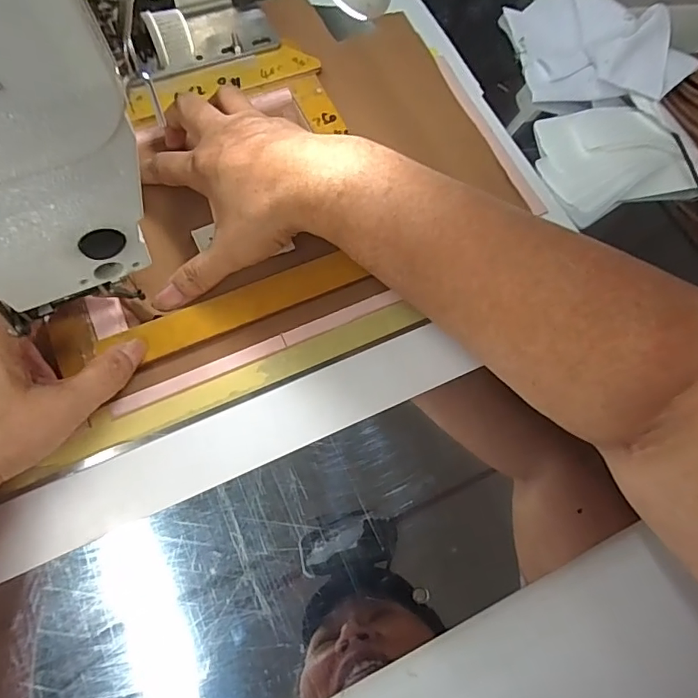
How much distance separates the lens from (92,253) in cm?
21.6

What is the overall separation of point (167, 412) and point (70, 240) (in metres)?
0.126

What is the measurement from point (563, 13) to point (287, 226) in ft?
1.100

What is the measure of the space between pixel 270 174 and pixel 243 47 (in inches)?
7.23

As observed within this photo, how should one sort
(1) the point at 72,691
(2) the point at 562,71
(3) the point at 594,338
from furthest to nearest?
(2) the point at 562,71 > (1) the point at 72,691 > (3) the point at 594,338

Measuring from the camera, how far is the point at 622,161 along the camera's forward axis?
374 millimetres

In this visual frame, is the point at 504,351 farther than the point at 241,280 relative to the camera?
No

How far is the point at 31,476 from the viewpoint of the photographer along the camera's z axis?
278 mm

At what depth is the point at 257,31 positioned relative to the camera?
39.4 centimetres

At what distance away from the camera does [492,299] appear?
0.780ft

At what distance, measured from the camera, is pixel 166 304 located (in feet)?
1.035

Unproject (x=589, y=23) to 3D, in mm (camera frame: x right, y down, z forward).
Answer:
(194, -263, 408)

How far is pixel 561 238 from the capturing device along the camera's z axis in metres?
0.235

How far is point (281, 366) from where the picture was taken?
0.314 metres

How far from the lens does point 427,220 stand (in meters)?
0.245

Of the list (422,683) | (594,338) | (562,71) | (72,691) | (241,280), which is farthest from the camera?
(562,71)

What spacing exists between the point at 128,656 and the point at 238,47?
16.02 inches

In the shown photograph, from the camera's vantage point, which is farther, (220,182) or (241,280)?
(241,280)

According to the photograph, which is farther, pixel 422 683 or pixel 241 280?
pixel 241 280

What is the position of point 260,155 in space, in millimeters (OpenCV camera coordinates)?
(-49, -107, 280)

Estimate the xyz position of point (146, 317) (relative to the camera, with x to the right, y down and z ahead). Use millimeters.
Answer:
(-128, -20, 318)

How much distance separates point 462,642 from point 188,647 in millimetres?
147

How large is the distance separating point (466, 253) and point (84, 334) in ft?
0.757
